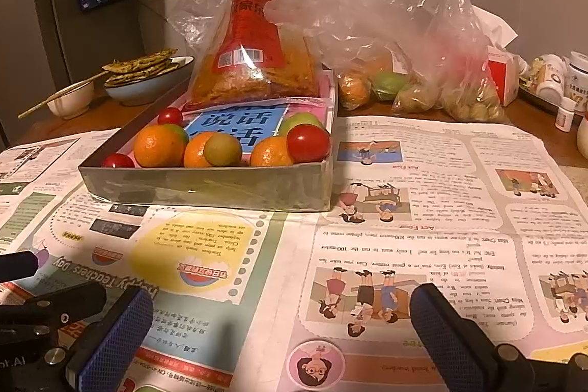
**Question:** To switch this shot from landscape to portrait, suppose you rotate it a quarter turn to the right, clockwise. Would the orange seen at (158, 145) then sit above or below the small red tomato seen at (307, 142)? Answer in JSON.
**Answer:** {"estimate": "above"}

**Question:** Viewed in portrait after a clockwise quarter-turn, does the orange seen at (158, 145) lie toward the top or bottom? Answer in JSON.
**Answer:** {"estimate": "top"}

